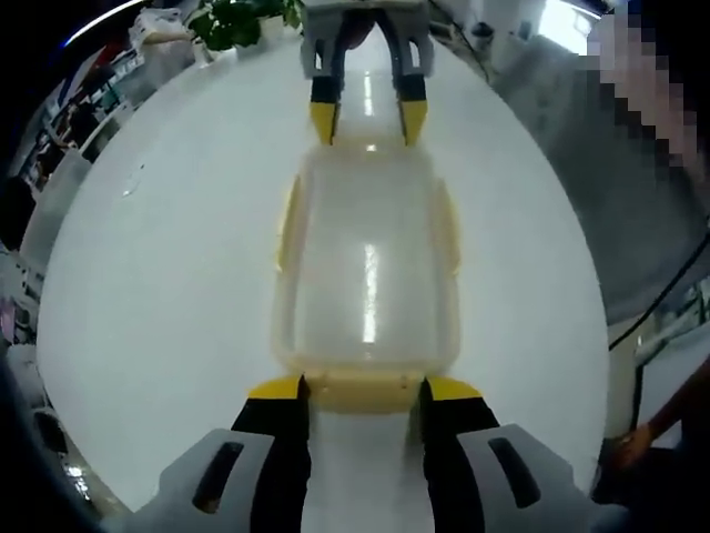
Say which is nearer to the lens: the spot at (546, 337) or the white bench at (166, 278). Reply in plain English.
In the comparison between the spot at (546, 337) and the white bench at (166, 278), the closer to the camera is the spot at (546, 337).
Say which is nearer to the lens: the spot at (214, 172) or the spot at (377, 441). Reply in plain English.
In the comparison between the spot at (214, 172) and the spot at (377, 441), the closer to the camera is the spot at (377, 441).
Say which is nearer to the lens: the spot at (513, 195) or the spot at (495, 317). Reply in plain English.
In the comparison between the spot at (513, 195) and the spot at (495, 317), the closer to the camera is the spot at (495, 317).
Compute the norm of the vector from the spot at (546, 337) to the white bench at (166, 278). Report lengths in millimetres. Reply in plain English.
From the spot at (546, 337) to the white bench at (166, 278) it is 303 mm.
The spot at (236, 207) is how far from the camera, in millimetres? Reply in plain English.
In camera coordinates, the spot at (236, 207) has a depth of 174 mm.
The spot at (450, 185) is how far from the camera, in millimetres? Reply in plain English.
From the viewpoint of this photo, the spot at (450, 185) is 179 mm away.
